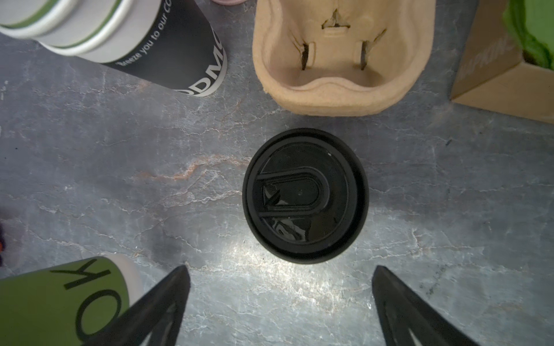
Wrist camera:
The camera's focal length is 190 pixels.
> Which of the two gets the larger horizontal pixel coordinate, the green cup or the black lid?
The black lid.
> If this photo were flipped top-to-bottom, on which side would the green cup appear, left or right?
Left.
